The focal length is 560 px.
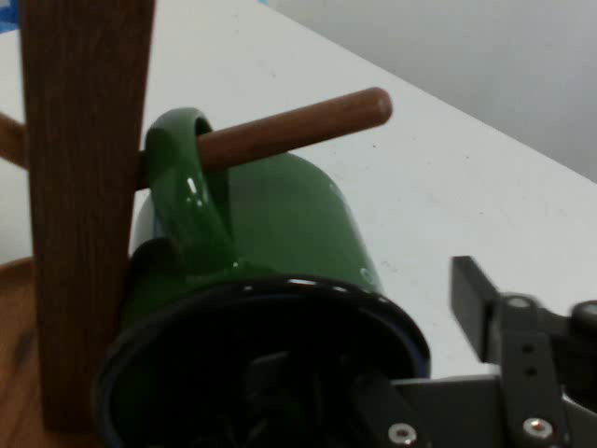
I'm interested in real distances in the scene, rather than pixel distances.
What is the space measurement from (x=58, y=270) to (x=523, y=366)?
0.375 ft

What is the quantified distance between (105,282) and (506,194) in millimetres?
352

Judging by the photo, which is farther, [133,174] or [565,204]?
[565,204]

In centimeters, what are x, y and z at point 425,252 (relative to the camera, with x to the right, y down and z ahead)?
(8.0, 1.9, 35.8)

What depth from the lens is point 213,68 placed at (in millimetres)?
449

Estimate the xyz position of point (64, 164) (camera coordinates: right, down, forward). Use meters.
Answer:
(-0.052, -0.013, 0.126)

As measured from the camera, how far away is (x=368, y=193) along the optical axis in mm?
389

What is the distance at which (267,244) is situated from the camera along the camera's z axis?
146mm

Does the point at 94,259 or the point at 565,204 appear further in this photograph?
the point at 565,204

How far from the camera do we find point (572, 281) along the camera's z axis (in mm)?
373

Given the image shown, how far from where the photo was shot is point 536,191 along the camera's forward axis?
0.45 metres

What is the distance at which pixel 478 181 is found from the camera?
43.6 centimetres

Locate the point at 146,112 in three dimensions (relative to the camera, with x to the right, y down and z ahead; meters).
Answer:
(-0.102, -0.075, 0.381)

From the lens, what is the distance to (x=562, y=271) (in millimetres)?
379

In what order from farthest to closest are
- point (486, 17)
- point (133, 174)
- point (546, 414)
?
point (486, 17), point (133, 174), point (546, 414)

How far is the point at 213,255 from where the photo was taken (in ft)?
0.45

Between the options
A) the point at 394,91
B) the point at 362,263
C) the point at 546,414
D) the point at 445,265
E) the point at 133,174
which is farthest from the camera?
the point at 394,91

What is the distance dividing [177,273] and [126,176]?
0.03 metres

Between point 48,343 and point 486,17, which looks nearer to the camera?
point 48,343

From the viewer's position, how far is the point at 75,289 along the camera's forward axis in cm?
15.4

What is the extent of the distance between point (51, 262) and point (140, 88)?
0.06 metres

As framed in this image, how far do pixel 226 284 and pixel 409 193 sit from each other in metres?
0.28

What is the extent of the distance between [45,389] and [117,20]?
0.14m
